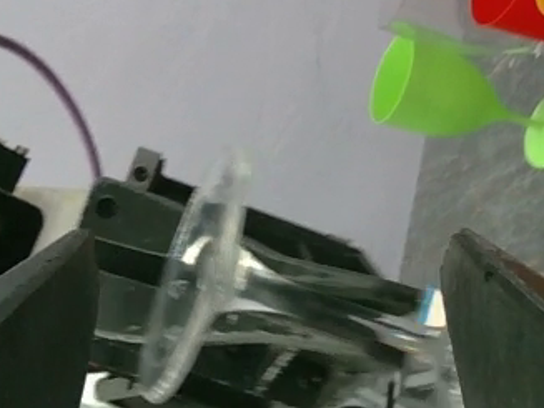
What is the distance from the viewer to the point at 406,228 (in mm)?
1011

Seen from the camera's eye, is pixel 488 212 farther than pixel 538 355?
Yes

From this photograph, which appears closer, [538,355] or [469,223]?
[538,355]

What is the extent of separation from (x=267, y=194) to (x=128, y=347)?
72.3 centimetres

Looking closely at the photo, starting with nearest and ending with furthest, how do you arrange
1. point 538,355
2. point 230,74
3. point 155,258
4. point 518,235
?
point 538,355, point 155,258, point 518,235, point 230,74

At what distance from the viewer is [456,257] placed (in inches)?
5.45

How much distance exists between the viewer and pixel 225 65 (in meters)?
0.955

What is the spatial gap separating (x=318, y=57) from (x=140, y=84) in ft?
0.813

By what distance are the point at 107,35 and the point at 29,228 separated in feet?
2.300

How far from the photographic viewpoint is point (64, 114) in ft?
2.948

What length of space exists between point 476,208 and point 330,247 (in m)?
0.533

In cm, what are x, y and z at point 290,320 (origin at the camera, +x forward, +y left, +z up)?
(19.7, -0.5, -3.1)

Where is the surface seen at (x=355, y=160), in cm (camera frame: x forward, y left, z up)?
(99.6, -11.5, 6.1)

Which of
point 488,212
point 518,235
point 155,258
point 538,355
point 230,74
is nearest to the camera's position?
point 538,355

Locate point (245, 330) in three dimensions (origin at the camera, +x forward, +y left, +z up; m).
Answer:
(0.207, 0.007, -0.036)

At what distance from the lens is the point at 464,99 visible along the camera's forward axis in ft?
1.985

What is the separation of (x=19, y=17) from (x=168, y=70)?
0.644ft

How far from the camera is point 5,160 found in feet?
0.859

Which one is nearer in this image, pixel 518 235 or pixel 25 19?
pixel 518 235

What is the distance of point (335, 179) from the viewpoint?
3.238 ft

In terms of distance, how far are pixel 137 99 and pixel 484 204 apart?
453mm

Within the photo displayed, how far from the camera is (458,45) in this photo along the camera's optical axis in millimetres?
571

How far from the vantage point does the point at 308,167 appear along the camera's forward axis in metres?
0.979
